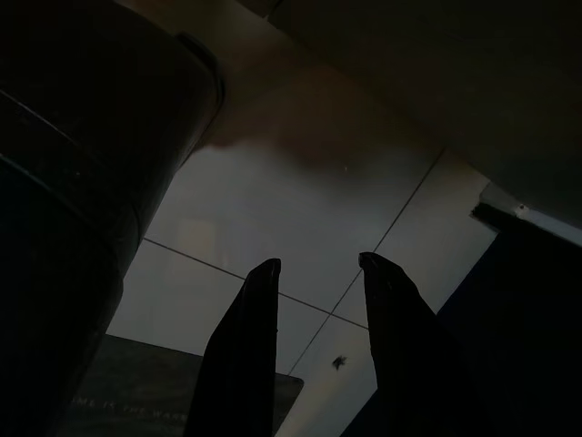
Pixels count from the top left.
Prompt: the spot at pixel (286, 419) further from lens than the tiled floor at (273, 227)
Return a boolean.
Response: True

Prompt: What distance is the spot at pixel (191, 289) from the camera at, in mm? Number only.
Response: 651

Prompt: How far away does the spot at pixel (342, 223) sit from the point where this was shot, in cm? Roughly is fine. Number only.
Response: 64

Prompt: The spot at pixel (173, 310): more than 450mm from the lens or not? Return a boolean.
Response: True

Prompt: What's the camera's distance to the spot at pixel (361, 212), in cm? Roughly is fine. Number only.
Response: 64

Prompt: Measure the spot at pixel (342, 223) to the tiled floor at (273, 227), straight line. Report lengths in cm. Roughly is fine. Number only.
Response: 12

